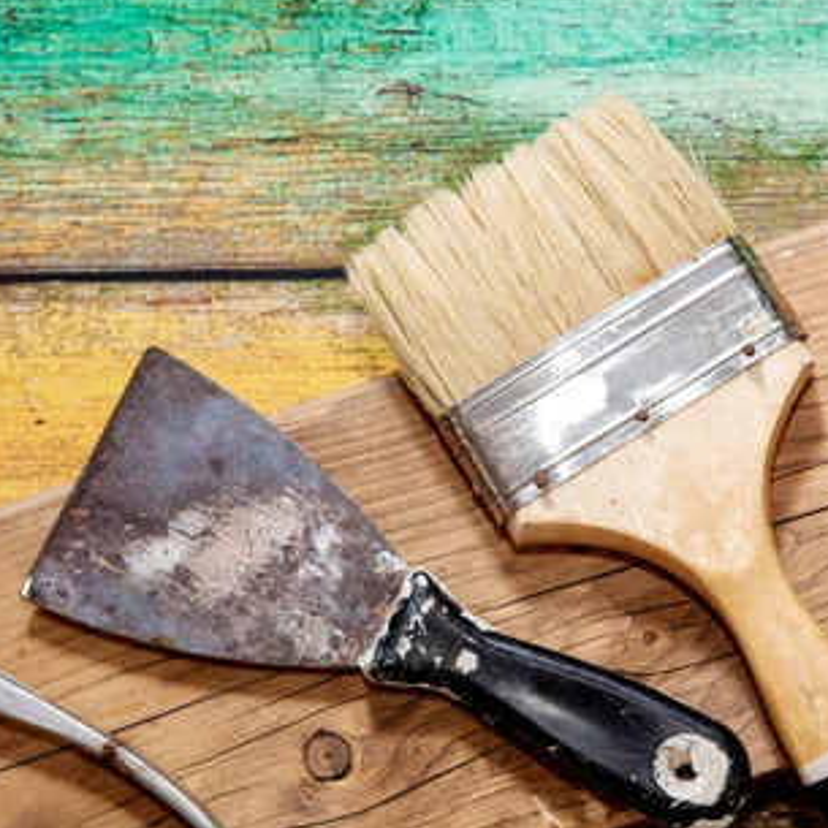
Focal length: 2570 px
(1) What's the z-distance of the putty knife from the camera?
[A] 2782 millimetres
[B] 713 millimetres
[C] 1767 millimetres
[D] 1123 millimetres
Solution: [B] 713 millimetres
(2) Depth of the brush bristle at (533, 248) from the viewer?
[A] 710 millimetres
[B] 499 millimetres
Solution: [A] 710 millimetres
(3) Find the distance between the wooden brush handle at (750, 590) and the camera.
[A] 697 millimetres
[B] 465 millimetres
[C] 207 millimetres
[D] 310 millimetres
Solution: [A] 697 millimetres
(4) Guess how far the surface at (194, 468) is from the lens.
[A] 1078 millimetres
[B] 720 millimetres
[C] 1614 millimetres
Solution: [B] 720 millimetres
(5) What distance separates the surface at (758, 375) from the camera?
[A] 356 millimetres
[B] 703 millimetres
Solution: [B] 703 millimetres
(6) Let me know the depth of the surface at (775, 169).
[A] 409 millimetres
[B] 796 millimetres
Solution: [B] 796 millimetres
(7) For this image, determine the depth of the surface at (20, 400).
[A] 789 millimetres
[B] 316 millimetres
[C] 499 millimetres
Solution: [A] 789 millimetres
